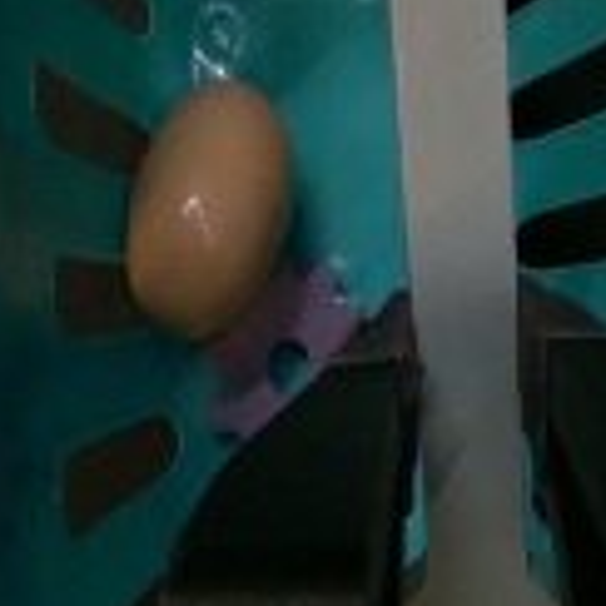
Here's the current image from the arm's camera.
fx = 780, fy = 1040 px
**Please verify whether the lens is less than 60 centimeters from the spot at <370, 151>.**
yes

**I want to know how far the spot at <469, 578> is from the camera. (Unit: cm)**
Somewhere near 12.3 centimeters.

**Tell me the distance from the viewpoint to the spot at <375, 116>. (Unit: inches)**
9.6 inches from the camera.

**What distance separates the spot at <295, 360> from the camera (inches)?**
9.4 inches.

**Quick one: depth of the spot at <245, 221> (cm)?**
Estimated at 21.4 centimeters.

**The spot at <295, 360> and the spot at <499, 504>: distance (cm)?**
Somewhere around 12.3 centimeters.

